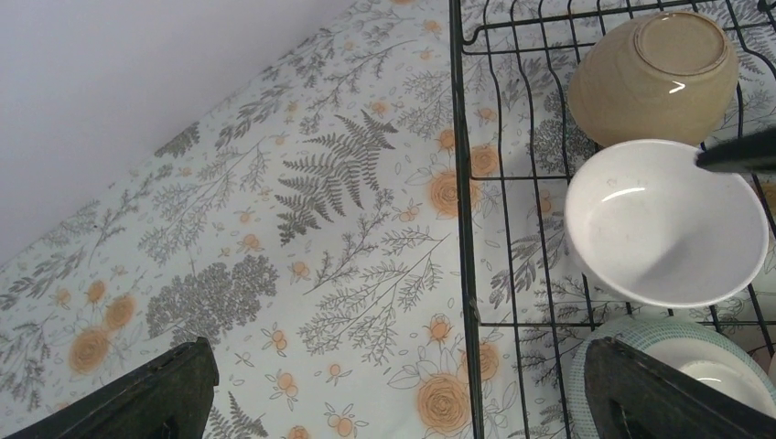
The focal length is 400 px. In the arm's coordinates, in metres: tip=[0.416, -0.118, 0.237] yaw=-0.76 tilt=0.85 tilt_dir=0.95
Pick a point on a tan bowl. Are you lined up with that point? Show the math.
Tan bowl: at (655, 75)
Going straight down, the gripper lands at: (447, 379)
Gap right in the image ≈ 0.158 m
Gap up in the image ≈ 0.190 m
Image right, in the arm's axes = (cos(yaw), sin(yaw)) = (cos(-0.76), sin(-0.76)) = (0.725, -0.689)
Image up, in the arm's axes = (-sin(yaw), cos(yaw)) = (0.689, 0.725)
Move = gap right × image right + gap up × image up = 0.158 × (0.725, -0.689) + 0.190 × (0.689, 0.725) = (0.245, 0.029) m
New position = tip + move = (0.416, -0.118) + (0.245, 0.029) = (0.661, -0.089) m
Length of the move = √(0.245² + 0.029²) = 0.247 m
Lined up (within 0.02 m)? 0.247 ≥ 0.02, so no
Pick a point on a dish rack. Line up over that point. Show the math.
Dish rack: at (486, 40)
Going straight down, the gripper lands at: (447, 379)
Gap right in the image ≈ 0.061 m
Gap up in the image ≈ 0.325 m
Image right, in the arm's axes = (cos(yaw), sin(yaw)) = (cos(-0.76), sin(-0.76)) = (0.725, -0.689)
Image up, in the arm's axes = (-sin(yaw), cos(yaw)) = (0.689, 0.725)
Move = gap right × image right + gap up × image up = 0.061 × (0.725, -0.689) + 0.325 × (0.689, 0.725) = (0.268, 0.194) m
New position = tip + move = (0.416, -0.118) + (0.268, 0.194) = (0.684, 0.076) m
Length of the move = √(0.268² + 0.194²) = 0.331 m
Lined up before moving (within 0.02 m)? 0.331 ≥ 0.02, so no
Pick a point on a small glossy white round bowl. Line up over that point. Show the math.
Small glossy white round bowl: at (666, 226)
Going straight down, the gripper lands at: (447, 379)
Gap right in the image ≈ 0.167 m
Gap up in the image ≈ 0.100 m
Image right, in the arm's axes = (cos(yaw), sin(yaw)) = (cos(-0.76), sin(-0.76)) = (0.725, -0.689)
Image up, in the arm's axes = (-sin(yaw), cos(yaw)) = (0.689, 0.725)
Move = gap right × image right + gap up × image up = 0.167 × (0.725, -0.689) + 0.100 × (0.689, 0.725) = (0.190, -0.043) m
New position = tip + move = (0.416, -0.118) + (0.190, -0.043) = (0.606, -0.161) m
Length of the move = √(0.190² + (-0.043)²) = 0.195 m
Lined up before moving (within 0.02 m)? 0.195 ≥ 0.02, so no
